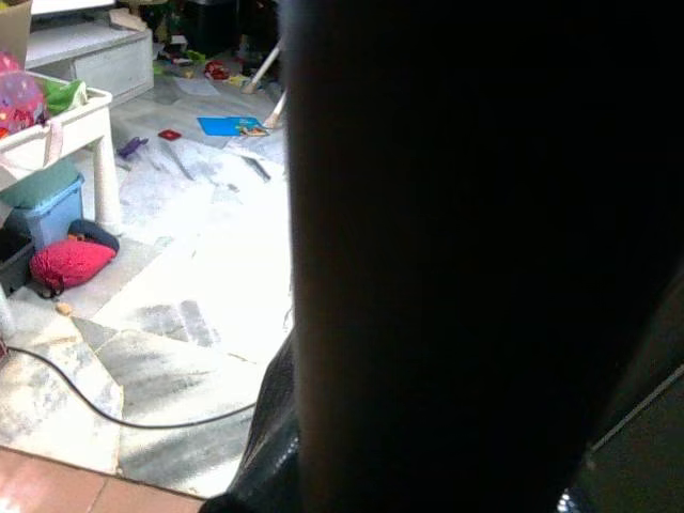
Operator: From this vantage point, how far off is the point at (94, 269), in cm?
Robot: Estimated at 108.7 cm.
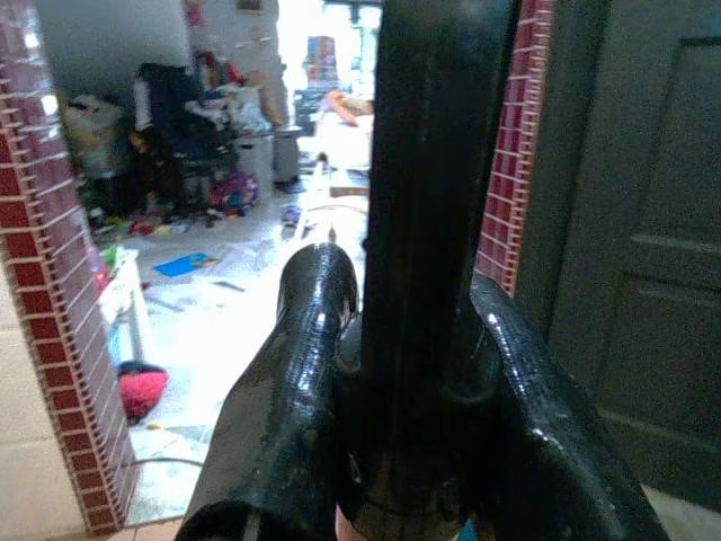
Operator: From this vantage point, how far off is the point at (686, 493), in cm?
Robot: Estimated at 98.8 cm.
